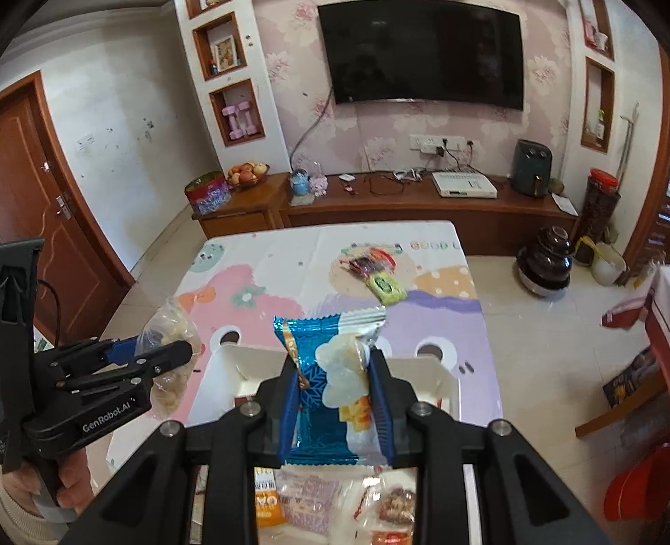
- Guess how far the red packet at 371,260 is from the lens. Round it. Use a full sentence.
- From the lens, the red packet at 371,260 is about 21in away.
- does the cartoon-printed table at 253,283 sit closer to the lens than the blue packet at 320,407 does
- No.
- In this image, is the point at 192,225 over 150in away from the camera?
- No.
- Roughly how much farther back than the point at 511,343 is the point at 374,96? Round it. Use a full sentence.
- The camera's distance to the point at 374,96 is greater than its distance to the point at 511,343 by 8in.
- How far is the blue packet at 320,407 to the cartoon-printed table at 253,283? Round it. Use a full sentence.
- distance from the blue packet at 320,407 to the cartoon-printed table at 253,283 is roughly 19in
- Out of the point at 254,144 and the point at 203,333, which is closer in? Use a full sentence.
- In the depth comparison of the point at 254,144 and the point at 203,333, the closer one is the point at 203,333.
